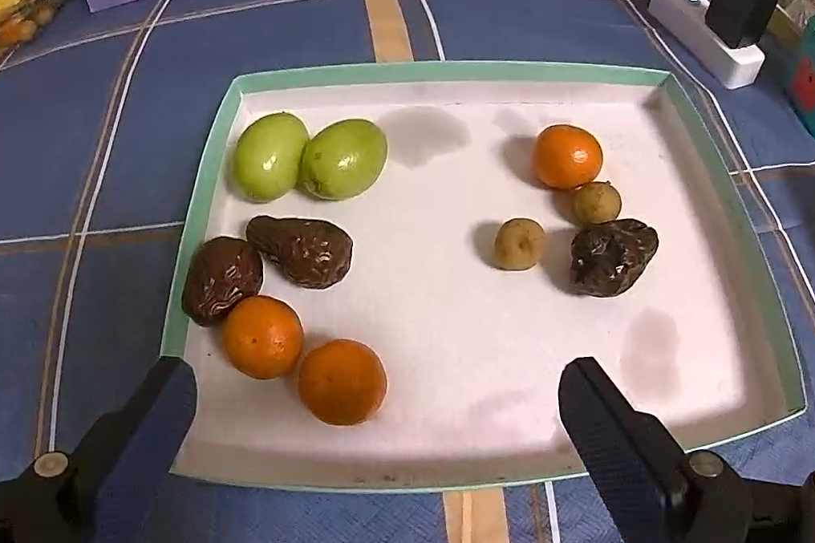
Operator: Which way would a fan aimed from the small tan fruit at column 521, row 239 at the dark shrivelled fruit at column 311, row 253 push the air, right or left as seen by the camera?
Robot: left
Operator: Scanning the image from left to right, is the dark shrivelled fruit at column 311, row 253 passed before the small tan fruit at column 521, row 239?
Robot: yes
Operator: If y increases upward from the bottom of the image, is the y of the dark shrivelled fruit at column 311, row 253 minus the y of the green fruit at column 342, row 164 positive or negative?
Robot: negative
